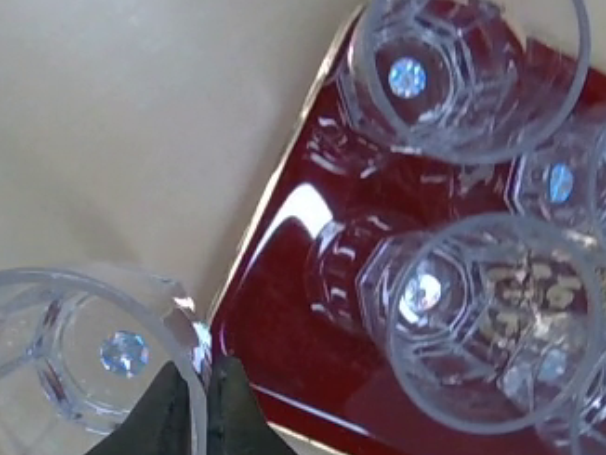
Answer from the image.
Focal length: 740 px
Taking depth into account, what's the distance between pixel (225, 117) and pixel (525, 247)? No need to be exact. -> roughly 5 inches
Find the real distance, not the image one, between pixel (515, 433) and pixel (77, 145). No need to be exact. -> roughly 8 inches
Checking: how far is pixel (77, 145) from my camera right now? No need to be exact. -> roughly 10 inches
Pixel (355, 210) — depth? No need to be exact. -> roughly 11 inches
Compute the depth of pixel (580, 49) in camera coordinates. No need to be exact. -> roughly 11 inches
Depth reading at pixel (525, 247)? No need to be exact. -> roughly 11 inches
